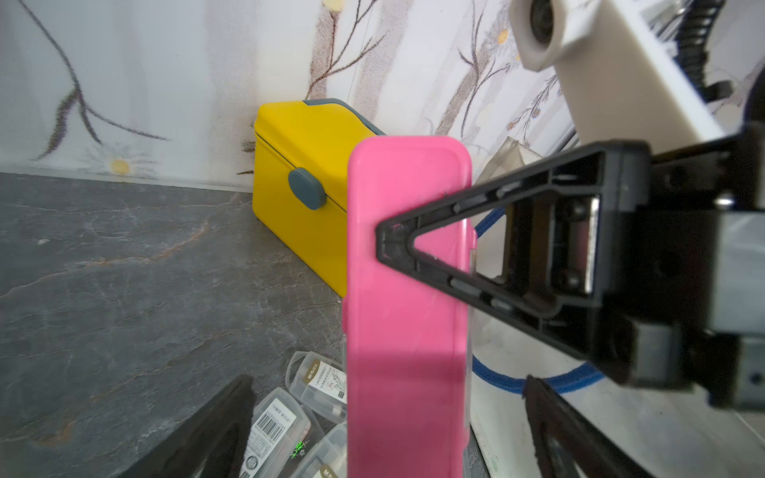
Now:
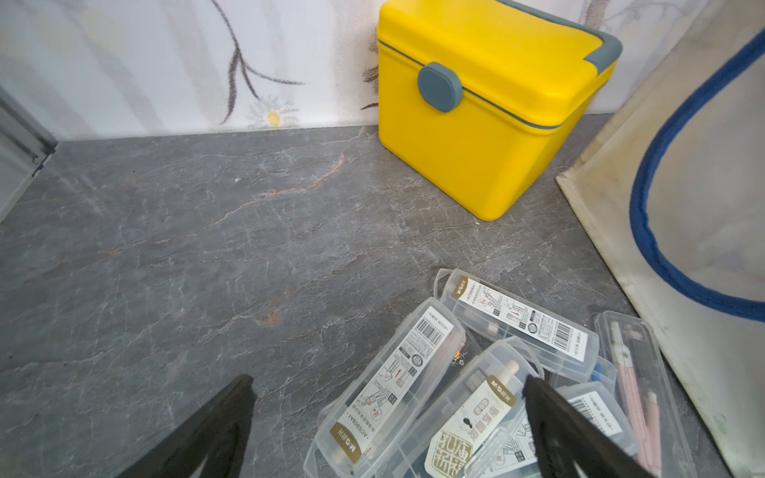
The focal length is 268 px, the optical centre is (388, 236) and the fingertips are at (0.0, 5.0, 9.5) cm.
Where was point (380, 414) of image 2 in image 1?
out of view
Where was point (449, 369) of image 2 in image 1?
[287, 464]
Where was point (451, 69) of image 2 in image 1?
[317, 178]
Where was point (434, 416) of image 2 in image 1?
out of view
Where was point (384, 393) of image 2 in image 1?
out of view
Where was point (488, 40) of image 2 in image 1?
[347, 165]
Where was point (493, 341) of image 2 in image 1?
[335, 424]
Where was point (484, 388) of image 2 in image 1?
[318, 477]
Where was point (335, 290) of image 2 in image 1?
[168, 386]
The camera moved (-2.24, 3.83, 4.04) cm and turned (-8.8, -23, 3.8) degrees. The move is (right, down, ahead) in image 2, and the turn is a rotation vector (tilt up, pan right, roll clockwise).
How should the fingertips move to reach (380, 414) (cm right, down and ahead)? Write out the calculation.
In image 1: out of view, so can't triangulate
Depth by eye ≈ 17.1 cm
Right of the camera ≈ -0.6 cm
Down from the camera ≈ 10.7 cm
Offset = (right, down, depth) - fingertips = (-0.6, 10.7, 17.1) - (0.0, 5.0, 9.5) = (-0.6, 5.7, 7.6) cm
Between the fingers? no
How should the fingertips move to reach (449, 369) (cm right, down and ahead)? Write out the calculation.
In image 1: (287, 464)
Lens distortion: small
With the camera's turn undone = (287, 464) rotated by (8.8, 23, -3.8) degrees = (415, 394)
Parallax in x = 415 - 449 = -34 px
Pixels from centre = 415 - 388 = 27 px
Depth = (focal length · move right - pixels from centre · move ahead) / parallax = (268 · (-2.24) - 27 · 4.04) / (-34) = (-600.32 - 109.08) / (-34) = -709.4 / (-34) = 20.9 cm
Right of the camera ≈ 4.7 cm
Down from the camera ≈ 9.8 cm
Offset = (right, down, depth) - fingertips = (4.7, 9.8, 20.9) - (0.0, 5.0, 9.5) = (4.7, 4.8, 11.4) cm
Between the fingers? no
